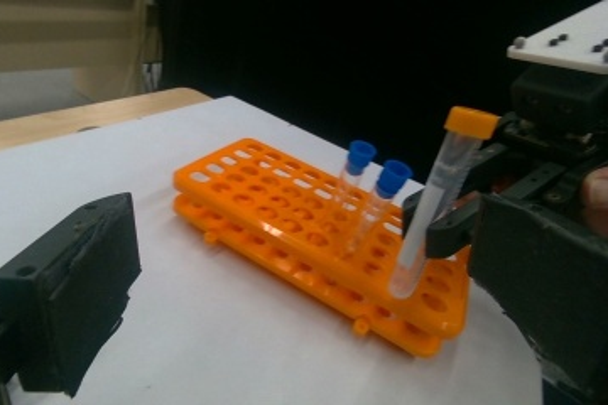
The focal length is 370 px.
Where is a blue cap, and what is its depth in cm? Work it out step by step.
Position in the image: (396, 174)
Opposite edges: (378, 192), (402, 164)
Size in pixels = sqrt((402 - 378)**2 + (192 - 164)**2) = 37 px
Physical size ~ 2.2 cm
Distance from the camera = focal length * physical size / size in pixels = 370 * 2.2 / 37 = 22.0 cm
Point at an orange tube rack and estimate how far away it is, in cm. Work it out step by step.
Position in the image: (254, 198)
Opposite edges: (193, 163), (463, 321)
Size in pixels = sqrt((463 - 193)**2 + (321 - 163)**2) = 313 px
Physical size ~ 23.9 cm
Distance from the camera = focal length * physical size / size in pixels = 370 * 23.9 / 313 = 28.3 cm
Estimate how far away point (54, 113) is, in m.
0.490
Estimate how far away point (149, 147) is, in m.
0.429
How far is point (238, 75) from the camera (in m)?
1.420
